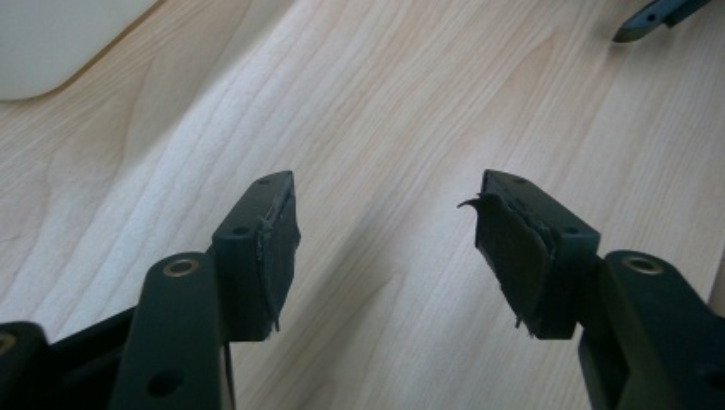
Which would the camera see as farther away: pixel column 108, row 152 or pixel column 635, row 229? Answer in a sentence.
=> Given pixel column 108, row 152 and pixel column 635, row 229, the farther one from the lens is pixel column 635, row 229.
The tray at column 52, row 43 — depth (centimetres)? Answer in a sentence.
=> The camera sees the tray at column 52, row 43 at a depth of 12.7 centimetres.
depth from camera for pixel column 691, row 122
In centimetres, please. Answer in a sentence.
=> The range from the camera to pixel column 691, row 122 is 18.9 centimetres.
